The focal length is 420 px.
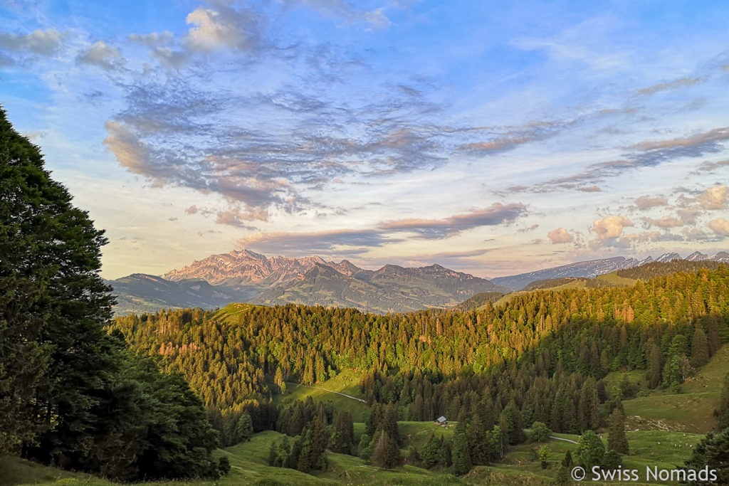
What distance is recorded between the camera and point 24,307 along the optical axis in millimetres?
34375

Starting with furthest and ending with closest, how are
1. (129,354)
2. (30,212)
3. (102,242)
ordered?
(129,354), (102,242), (30,212)

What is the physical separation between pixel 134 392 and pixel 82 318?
9726mm

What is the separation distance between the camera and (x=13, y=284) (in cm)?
3341

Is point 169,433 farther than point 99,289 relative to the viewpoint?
Yes

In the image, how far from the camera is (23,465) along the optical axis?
3278 cm

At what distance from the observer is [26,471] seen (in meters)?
31.7

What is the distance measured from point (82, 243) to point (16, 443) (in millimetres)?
19571

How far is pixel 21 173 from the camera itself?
37094 millimetres

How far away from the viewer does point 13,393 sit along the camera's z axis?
3216 cm

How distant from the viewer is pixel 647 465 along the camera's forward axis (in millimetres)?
76188

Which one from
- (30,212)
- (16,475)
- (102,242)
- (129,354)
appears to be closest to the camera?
(16,475)

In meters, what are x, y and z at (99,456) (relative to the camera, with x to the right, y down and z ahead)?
(-25.28, 20.36, 40.38)

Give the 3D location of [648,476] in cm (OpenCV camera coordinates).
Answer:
(4685, 3846, 6975)

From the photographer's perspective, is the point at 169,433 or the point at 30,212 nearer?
the point at 30,212

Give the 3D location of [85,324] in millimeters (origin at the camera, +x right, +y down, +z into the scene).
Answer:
(-26801, 7804, 40719)

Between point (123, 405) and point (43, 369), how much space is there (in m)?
14.7

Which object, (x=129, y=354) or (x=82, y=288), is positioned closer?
(x=82, y=288)

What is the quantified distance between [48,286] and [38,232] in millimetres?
5065

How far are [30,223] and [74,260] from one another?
5.08 meters

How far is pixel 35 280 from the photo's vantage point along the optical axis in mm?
35438

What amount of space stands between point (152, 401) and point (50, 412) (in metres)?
11.3

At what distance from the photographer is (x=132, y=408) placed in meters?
44.4
